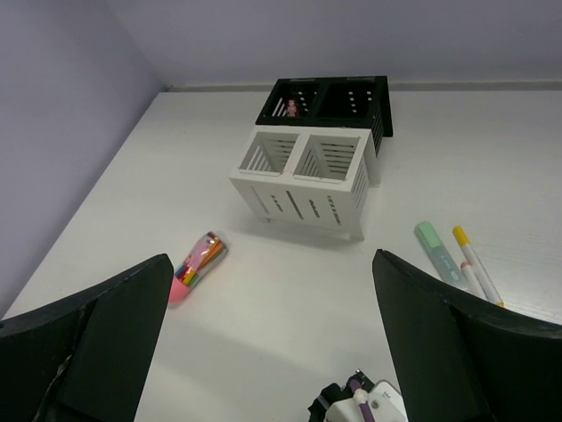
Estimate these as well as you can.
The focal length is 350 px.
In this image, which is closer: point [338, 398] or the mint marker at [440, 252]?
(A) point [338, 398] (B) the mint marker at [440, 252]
A
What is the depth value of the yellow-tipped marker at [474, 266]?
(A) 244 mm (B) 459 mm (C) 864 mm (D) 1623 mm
B
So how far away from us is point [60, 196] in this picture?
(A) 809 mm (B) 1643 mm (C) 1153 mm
A
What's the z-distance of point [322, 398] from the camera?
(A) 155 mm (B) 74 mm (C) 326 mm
C
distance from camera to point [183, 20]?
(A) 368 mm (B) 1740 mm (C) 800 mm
C
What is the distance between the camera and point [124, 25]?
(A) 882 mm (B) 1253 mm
A
